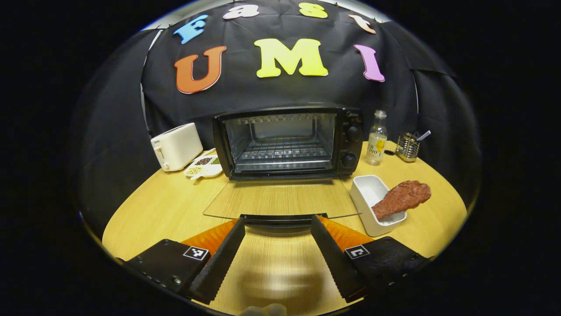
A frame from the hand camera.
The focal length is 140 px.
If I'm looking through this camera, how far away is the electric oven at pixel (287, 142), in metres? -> About 0.447 m from the camera.
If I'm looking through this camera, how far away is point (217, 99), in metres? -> About 0.518 m from the camera.
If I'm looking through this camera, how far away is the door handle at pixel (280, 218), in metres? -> About 0.184 m from the camera.
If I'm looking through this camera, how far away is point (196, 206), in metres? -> About 0.258 m from the camera.
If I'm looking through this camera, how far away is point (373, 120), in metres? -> About 0.570 m from the camera.
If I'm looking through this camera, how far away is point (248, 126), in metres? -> About 0.441 m from the camera.
